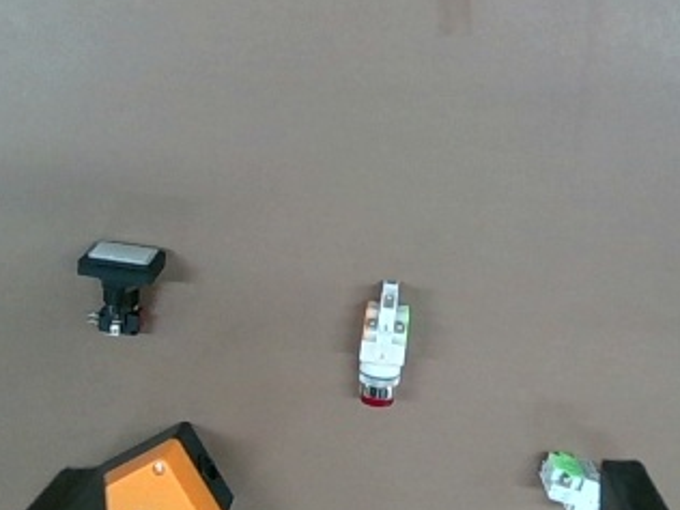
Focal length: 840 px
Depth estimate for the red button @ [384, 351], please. 56.8 cm
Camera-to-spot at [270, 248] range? 59.6 cm
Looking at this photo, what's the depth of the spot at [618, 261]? 58.1 cm
